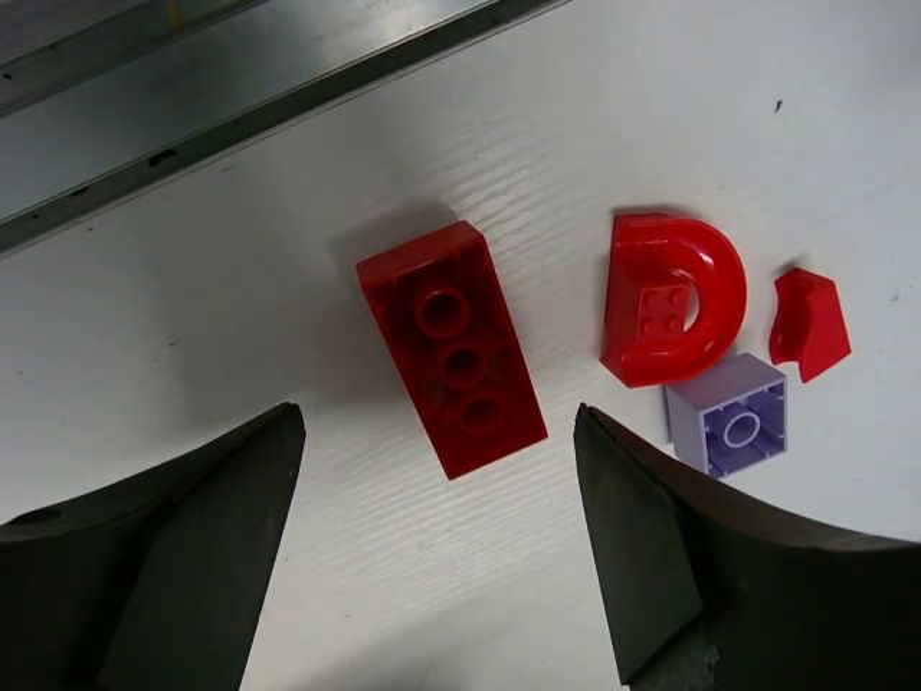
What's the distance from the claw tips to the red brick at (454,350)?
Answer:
19 millimetres.
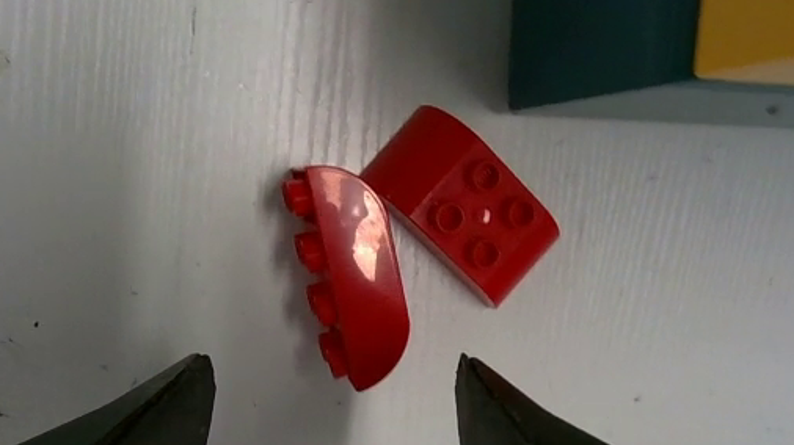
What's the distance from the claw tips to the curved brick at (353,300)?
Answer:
23 millimetres.
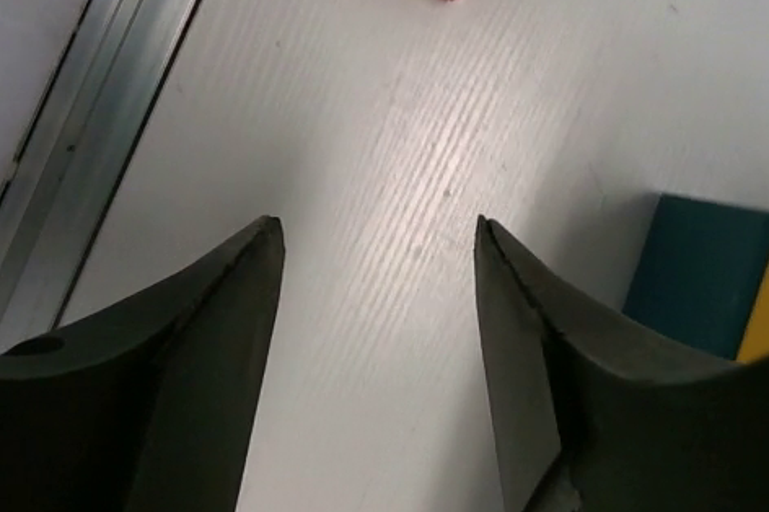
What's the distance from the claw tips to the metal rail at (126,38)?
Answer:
180 millimetres.
